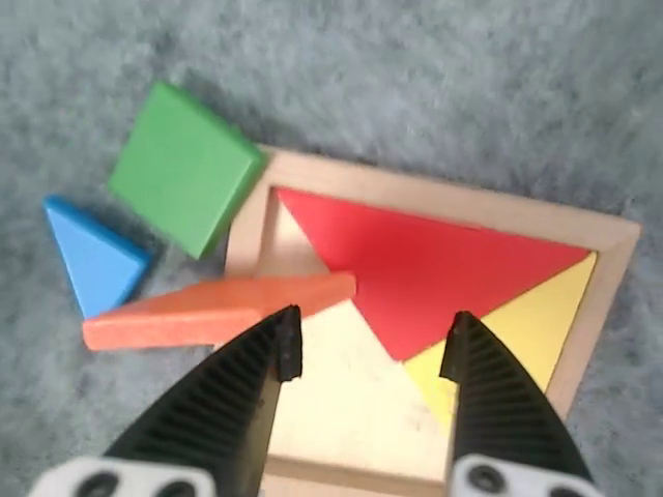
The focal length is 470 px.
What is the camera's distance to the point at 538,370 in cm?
15.8

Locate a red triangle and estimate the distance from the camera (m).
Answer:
[415,274], 0.147 m

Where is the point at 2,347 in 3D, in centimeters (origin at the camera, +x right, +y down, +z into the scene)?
(-11.9, 3.4, 16.3)

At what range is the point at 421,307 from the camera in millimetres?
151

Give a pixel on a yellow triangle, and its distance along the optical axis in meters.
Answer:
[517,325], 0.153 meters

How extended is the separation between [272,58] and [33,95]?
0.07m

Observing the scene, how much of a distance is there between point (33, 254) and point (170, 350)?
0.05 meters

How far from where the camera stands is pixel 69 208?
0.14 m

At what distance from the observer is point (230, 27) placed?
0.436 ft

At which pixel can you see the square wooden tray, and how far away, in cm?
(466,206), 13.9 cm

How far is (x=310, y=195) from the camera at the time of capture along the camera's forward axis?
0.459 feet

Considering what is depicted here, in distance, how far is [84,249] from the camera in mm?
143

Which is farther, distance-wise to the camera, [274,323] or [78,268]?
[78,268]

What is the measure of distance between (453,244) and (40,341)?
144 millimetres

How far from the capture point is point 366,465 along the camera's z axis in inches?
6.90

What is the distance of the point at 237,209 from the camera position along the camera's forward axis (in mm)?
139

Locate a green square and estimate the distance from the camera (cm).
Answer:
(181,171), 13.3 cm

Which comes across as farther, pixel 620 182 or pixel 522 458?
pixel 620 182

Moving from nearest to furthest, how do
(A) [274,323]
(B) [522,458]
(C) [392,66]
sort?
(B) [522,458] < (A) [274,323] < (C) [392,66]

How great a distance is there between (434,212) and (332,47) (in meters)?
0.06

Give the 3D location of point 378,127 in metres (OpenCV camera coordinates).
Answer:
(0.011, -0.037, 0.141)

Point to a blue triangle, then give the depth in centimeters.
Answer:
[94,260], 14.4 centimeters
